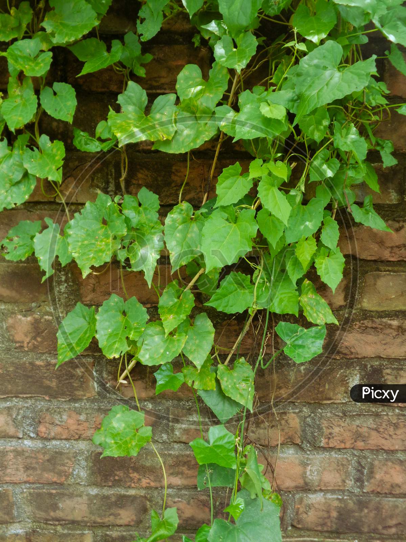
Q1. Compute the depth of the thin stem located at <185, 178> in camera coordinates. Use millimetres.
A1. approx. 892 mm

Q2. In this picture, how far from the camera is the vine stem located at <220, 141> (millimetres)?
A2. approx. 849 mm

Q3. Depth estimate for the leaf with holes located at <75, 332>, please. Use millimetres.
A3. approx. 890 mm

Q4. how much behind the green leaf located at <96, 233> is the red brick located at <86, 507>
Use millimetres.
A4. approx. 140 mm

